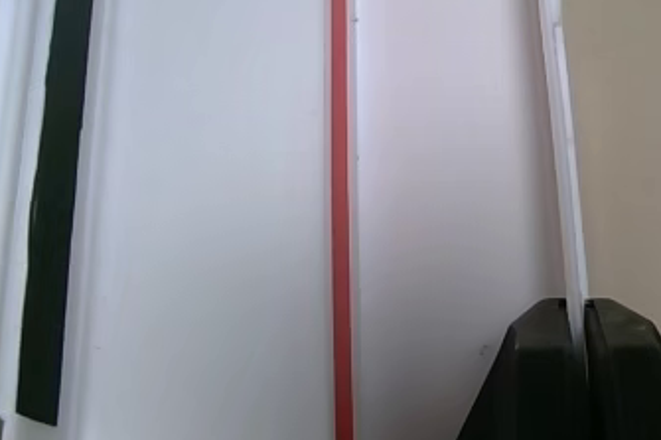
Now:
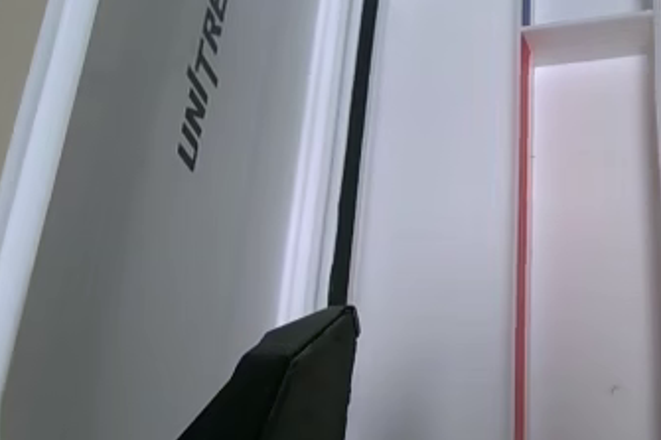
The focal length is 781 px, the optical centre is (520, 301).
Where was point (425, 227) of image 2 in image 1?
[504, 189]
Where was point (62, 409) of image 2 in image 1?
out of view
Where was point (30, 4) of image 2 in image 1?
out of view
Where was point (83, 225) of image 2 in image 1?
out of view
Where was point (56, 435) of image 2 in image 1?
out of view
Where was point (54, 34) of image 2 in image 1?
out of view
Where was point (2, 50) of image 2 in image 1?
out of view
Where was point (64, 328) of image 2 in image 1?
out of view
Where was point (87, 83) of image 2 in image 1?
out of view
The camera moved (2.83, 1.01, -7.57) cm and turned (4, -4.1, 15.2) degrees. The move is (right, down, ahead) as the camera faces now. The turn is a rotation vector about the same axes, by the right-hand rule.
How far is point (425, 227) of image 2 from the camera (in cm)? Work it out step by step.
Same point in image 1: (504, 189)
Lens distortion: small
With the camera's turn undone = (504, 189) rotated by (-4, 4.1, -15.2) degrees = (538, 244)
Parallax in x = 538 - 425 = 113 px
Pixels from centre = 538 - 520 = 18 px
Depth = (focal length · move right - pixels from centre · move ahead) / parallax = (781 · 2.83 - 18 · (-7.57)) / 113 = (2210.23 - (-136.26)) / 113 = 2346.49 / 113 = 20.8 cm
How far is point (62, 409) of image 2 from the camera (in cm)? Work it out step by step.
Same point in image 1: out of view, so can't triangulate
Estimated depth ≈ 11.6 cm
